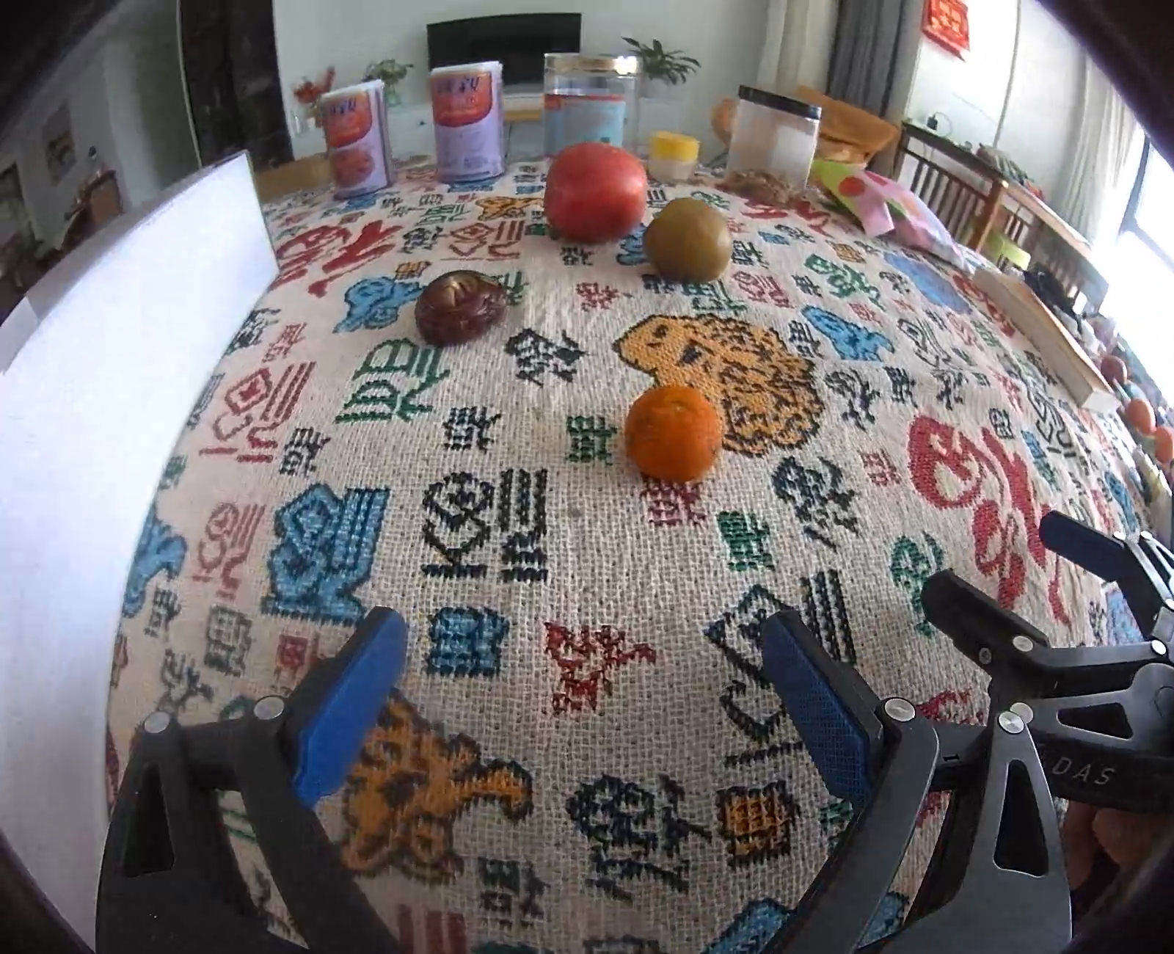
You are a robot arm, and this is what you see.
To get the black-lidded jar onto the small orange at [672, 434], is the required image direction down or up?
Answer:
down
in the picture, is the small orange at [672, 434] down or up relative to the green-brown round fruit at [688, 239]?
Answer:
down
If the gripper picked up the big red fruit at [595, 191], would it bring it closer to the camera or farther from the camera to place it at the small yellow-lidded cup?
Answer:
farther
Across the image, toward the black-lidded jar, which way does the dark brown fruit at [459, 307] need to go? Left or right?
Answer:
right
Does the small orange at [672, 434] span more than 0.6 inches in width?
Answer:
Yes.
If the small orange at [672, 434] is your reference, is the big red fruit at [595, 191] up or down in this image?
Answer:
up
